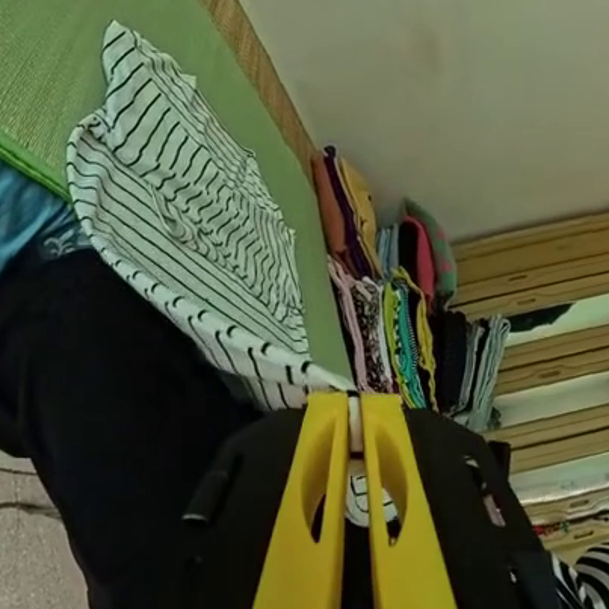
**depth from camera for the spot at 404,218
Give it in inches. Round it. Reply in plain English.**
The spot at 404,218 sits 114 inches from the camera.

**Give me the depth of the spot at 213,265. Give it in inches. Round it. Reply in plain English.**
Seen from the camera, the spot at 213,265 lies at a depth of 36 inches.

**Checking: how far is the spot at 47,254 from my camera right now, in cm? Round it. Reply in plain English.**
The spot at 47,254 appears at a camera distance of 56 centimetres.

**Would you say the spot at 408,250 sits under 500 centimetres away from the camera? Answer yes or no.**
Yes.

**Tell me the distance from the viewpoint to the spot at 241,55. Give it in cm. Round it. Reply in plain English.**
Along the camera's viewing axis, the spot at 241,55 is 151 centimetres out.

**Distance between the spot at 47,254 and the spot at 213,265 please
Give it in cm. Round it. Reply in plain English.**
The spot at 213,265 lies at a distance from the spot at 47,254 of about 40 centimetres.

